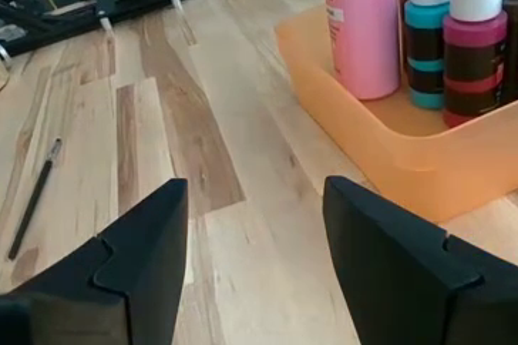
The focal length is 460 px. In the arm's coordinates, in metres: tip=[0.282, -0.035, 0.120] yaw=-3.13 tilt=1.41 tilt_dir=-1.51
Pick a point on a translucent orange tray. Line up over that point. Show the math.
Translucent orange tray: pixel (495, 148)
Where the gripper would land: below the picture
Offset right in the picture ≈ 0.105 m
Offset up in the picture ≈ 0.103 m
Picture right, in the arm's axes = (cos(yaw), sin(yaw)) = (cos(-3.13), sin(-3.13)) = (-1.000, -0.012)
Picture up, in the arm's axes = (-sin(yaw), cos(yaw)) = (0.012, -1.000)
Move = offset right · picture right + offset up · picture up = 0.105 · (-1.000, -0.012) + 0.103 · (0.012, -1.000) = (-0.104, -0.104) m
Target = tip + move = (0.282, -0.035) + (-0.104, -0.104) = (0.178, -0.139) m
Distance to move = √((-0.104)² + (-0.104)²) = 0.147 m
Lined up before the move (within 0.02 m)? 0.147 ≥ 0.02, so no
